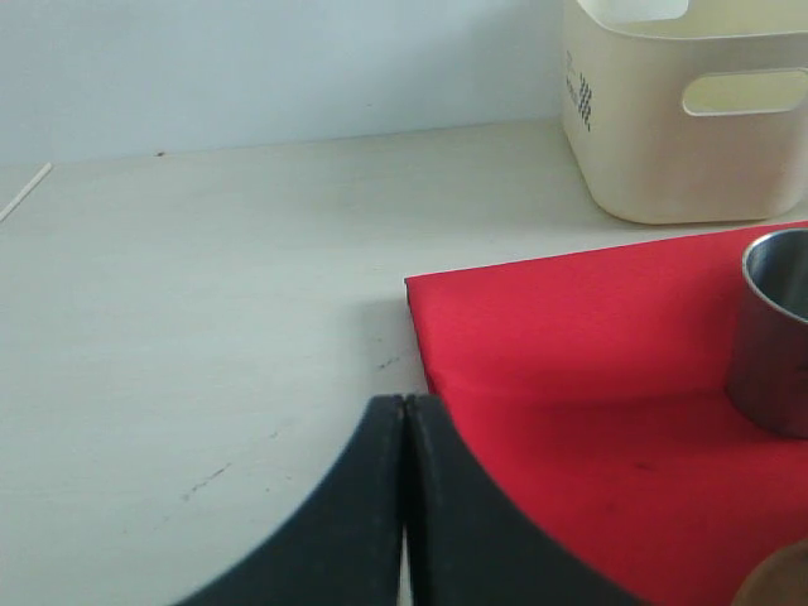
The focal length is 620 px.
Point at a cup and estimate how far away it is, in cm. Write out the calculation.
Location: (773, 328)
Edges: (766, 235), (766, 428)
Span in the image = 428 - 235 = 193 px
Actual span: about 9.5 cm
Depth = focal length * actual span / span in the image = 620 * 9.5 / 193 = 30.5 cm
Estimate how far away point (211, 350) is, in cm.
40.9
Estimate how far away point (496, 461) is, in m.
0.309
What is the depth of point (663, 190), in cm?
46.3
